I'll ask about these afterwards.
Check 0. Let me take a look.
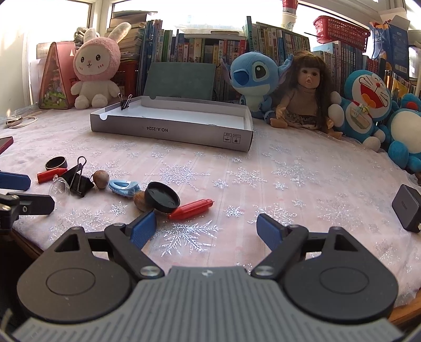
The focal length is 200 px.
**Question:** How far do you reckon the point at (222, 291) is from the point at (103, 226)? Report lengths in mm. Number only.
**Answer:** 138

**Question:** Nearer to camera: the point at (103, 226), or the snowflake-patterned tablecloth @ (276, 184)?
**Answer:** point at (103, 226)

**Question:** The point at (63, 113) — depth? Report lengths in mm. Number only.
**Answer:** 437

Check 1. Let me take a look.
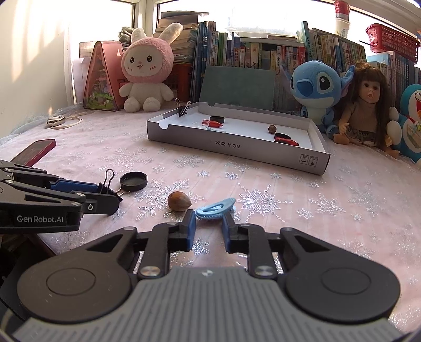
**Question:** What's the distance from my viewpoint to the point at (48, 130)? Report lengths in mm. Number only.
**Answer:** 412

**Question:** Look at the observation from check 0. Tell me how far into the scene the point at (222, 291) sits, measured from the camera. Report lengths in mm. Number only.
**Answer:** 47

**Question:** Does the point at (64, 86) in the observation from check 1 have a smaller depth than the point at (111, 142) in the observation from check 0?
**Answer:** no

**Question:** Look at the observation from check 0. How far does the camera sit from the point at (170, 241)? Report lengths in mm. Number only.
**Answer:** 146

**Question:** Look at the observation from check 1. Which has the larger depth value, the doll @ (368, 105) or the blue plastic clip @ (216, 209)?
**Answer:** doll

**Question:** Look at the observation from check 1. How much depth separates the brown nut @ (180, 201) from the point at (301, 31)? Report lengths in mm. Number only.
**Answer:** 296

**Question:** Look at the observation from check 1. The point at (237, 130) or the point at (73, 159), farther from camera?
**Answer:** point at (237, 130)

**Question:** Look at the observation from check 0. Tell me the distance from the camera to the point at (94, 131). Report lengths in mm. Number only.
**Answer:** 330

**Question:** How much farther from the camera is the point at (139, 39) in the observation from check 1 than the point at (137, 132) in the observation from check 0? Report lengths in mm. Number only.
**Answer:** 186

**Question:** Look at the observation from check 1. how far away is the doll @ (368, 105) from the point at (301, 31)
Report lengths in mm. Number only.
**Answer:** 328

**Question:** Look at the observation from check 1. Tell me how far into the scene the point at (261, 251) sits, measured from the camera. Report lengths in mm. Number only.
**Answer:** 70

